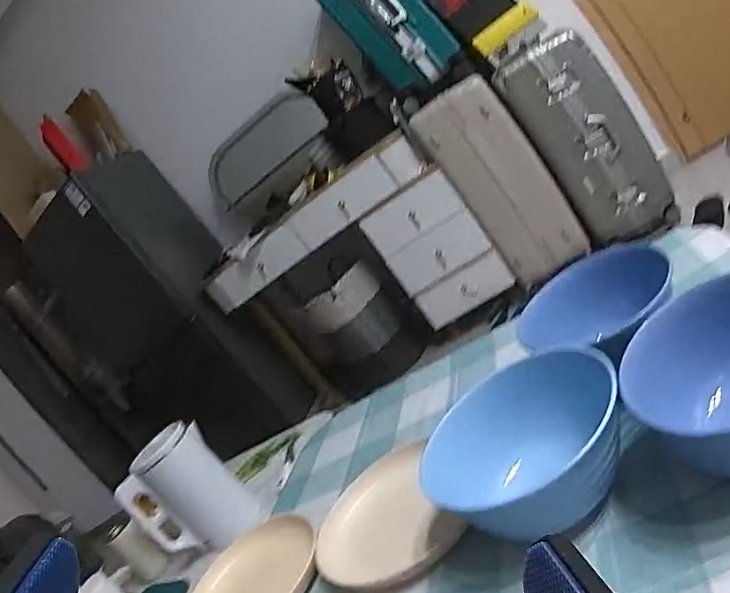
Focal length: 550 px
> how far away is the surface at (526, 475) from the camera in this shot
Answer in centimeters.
approx. 54.2 cm
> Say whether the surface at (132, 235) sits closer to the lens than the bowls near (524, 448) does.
no
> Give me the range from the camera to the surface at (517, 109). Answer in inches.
approx. 64.9 in
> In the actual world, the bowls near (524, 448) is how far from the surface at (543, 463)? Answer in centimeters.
approx. 2.8 cm
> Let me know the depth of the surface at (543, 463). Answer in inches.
approx. 21.2 in
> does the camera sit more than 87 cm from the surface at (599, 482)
no
